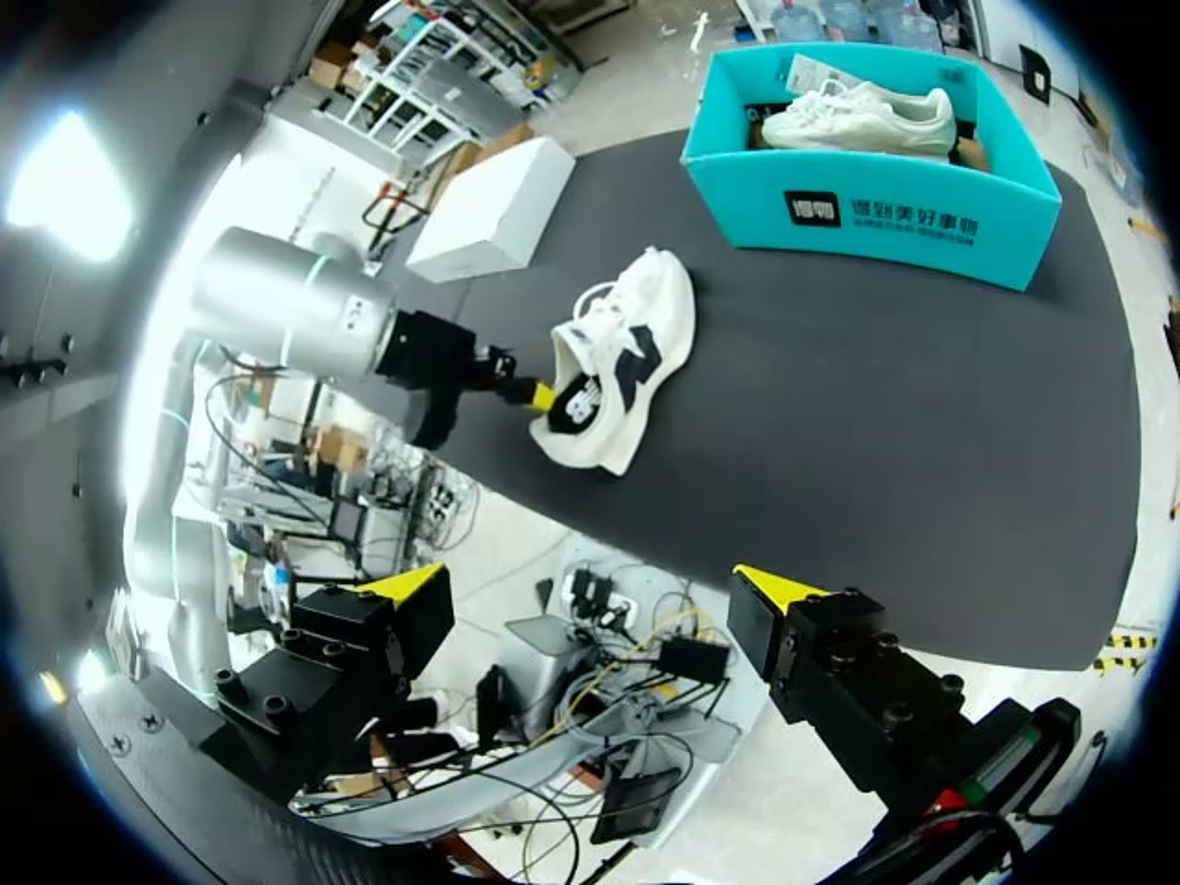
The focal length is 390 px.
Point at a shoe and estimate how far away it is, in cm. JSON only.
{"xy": [624, 342], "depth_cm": 41.4}
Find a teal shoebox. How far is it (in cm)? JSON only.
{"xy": [887, 225], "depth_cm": 26.9}
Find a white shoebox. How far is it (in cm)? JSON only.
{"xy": [485, 225], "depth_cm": 63.0}
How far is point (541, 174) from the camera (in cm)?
63.9
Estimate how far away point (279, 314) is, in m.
0.213
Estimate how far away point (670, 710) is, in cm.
86.4
